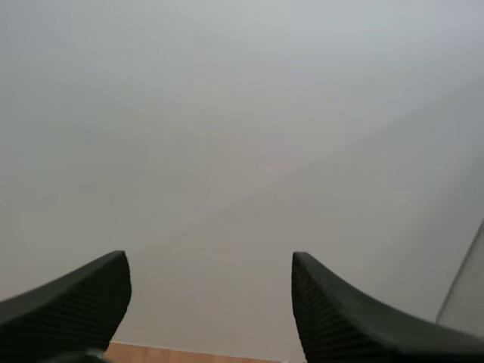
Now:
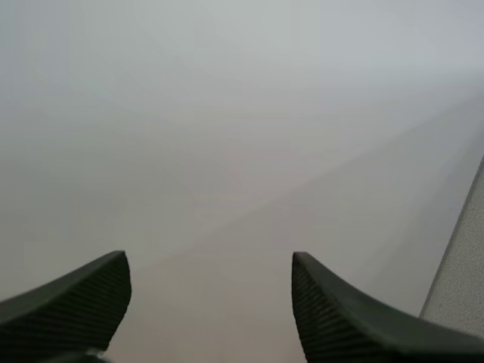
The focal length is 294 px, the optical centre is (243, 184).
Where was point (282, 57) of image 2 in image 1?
[314, 11]
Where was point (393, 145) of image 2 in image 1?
[434, 110]
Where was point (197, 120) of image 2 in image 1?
[221, 83]
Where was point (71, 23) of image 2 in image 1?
out of view
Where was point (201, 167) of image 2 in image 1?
[225, 134]
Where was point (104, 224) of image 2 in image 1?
[127, 194]
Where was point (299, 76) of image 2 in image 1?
[332, 32]
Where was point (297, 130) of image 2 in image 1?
[328, 93]
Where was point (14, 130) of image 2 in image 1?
[38, 95]
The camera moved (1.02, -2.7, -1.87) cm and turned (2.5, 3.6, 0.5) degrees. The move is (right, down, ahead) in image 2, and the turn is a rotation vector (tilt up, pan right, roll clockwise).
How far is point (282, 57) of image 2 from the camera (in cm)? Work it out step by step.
In image 1: (314, 11)
Lens distortion: small
Without the rotation = (314, 11) rotated by (-2.5, -3.6, -0.5) degrees = (292, 29)
Shift in y = 29 - 57 = -28 px
Pixels from centre = 29 - 184 = -155 px
Depth = (focal length * move down - pixels from centre * move ahead) / shift = (294 * (-2.7) - (-155) * (-1.87)) / (-28) = (-793.8 - 289.85) / (-28) = -1083.65 / (-28) = 38.7 cm
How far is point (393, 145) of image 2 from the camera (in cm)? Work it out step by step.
In image 1: (434, 110)
Lens distortion: small
Without the rotation = (434, 110) rotated by (-2.5, -3.6, -0.5) degrees = (406, 124)
Shift in y = 124 - 145 = -21 px
Pixels from centre = 124 - 184 = -60 px
Depth = (focal length * move down - pixels from centre * move ahead) / shift = (294 * (-2.7) - (-60) * (-1.87)) / (-21) = (-793.8 - 112.2) / (-21) = -906 / (-21) = 43.1 cm
